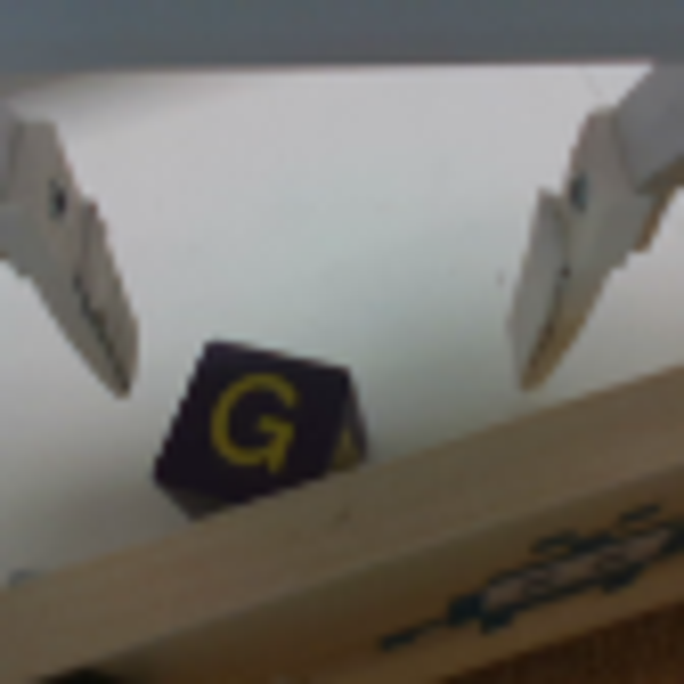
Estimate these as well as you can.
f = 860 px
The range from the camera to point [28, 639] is 5.3 inches.
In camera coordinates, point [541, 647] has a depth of 11.8 inches.
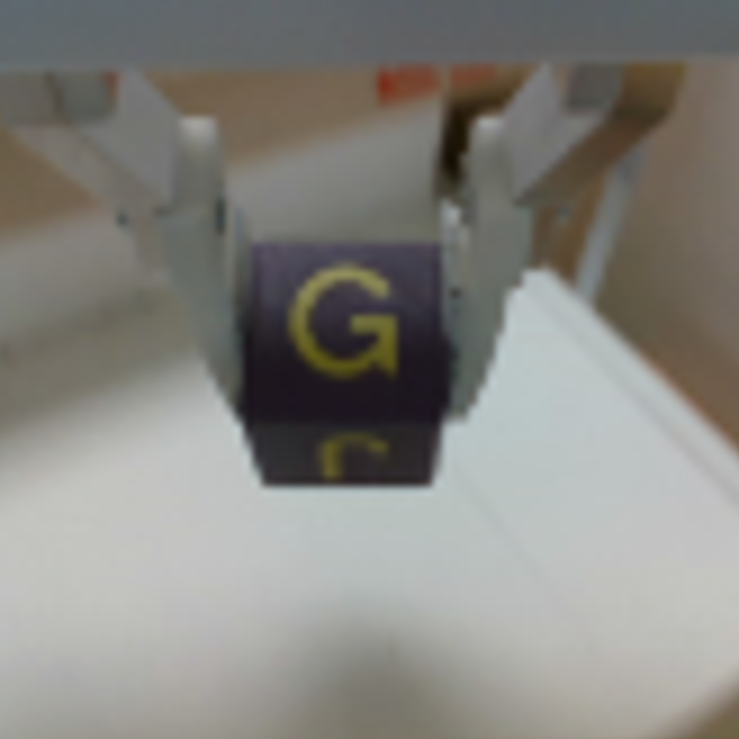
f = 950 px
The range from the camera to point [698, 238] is 18.1 inches.
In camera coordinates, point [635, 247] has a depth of 19.3 inches.
